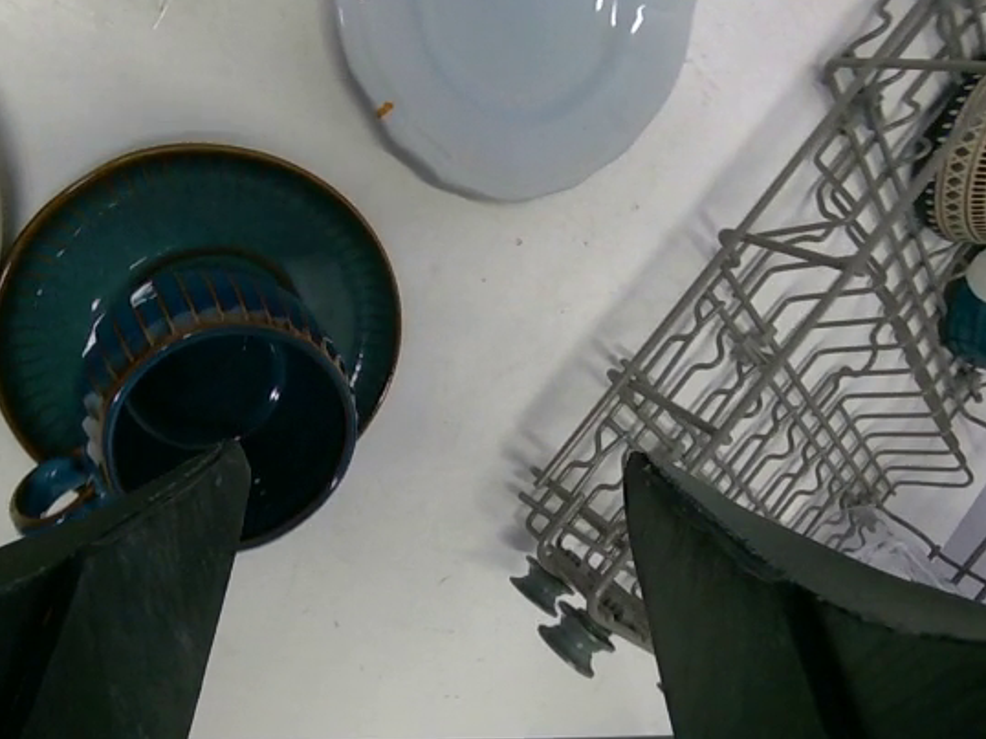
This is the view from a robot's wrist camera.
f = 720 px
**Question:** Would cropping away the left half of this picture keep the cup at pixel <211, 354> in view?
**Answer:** no

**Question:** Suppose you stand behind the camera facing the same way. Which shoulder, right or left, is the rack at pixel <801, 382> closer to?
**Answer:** right

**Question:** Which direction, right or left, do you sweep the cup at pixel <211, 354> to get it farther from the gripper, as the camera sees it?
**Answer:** left

